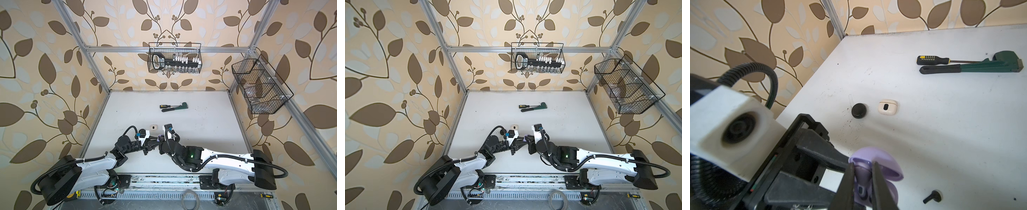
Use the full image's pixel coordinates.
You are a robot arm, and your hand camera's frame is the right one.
<question>Compute the depth of the screwdriver near (x=932, y=60) in camera coordinates.</question>
<answer>Maybe 0.376 m.</answer>
<question>For alignment with the lavender earbud near (x=862, y=174), how should the TCP move sideways and vertically in the tool frame?</question>
<answer>I'd say 0.001 m right and 0.004 m down.</answer>
<question>What distance is the black earbud near (x=933, y=196) from the robot's fingertips?</question>
<answer>The fingertips are 0.214 m from the black earbud near (x=933, y=196).</answer>
